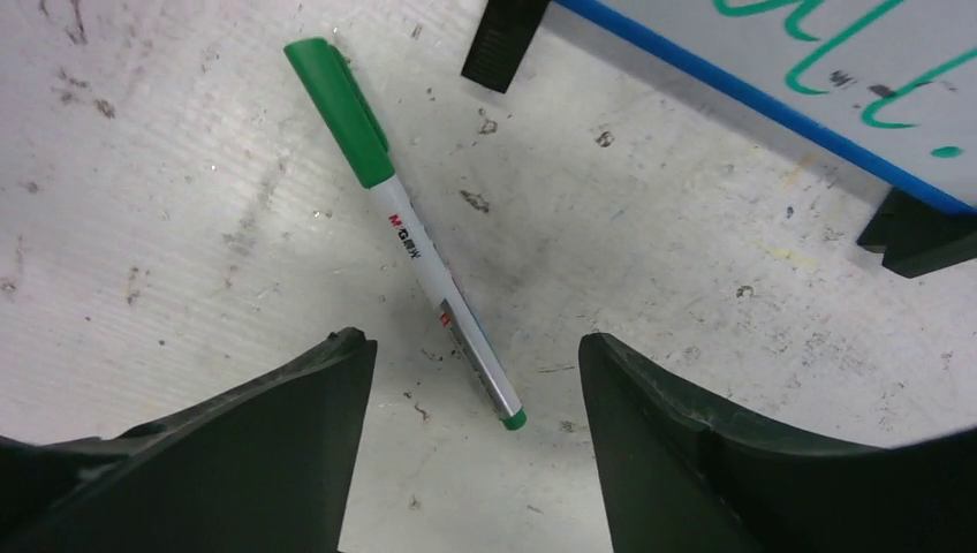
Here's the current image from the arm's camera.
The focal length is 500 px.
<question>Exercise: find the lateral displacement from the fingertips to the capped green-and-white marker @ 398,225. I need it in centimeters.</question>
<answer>Left: 2.4 cm.</answer>
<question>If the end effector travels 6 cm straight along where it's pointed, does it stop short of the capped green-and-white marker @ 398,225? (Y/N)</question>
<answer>N.</answer>
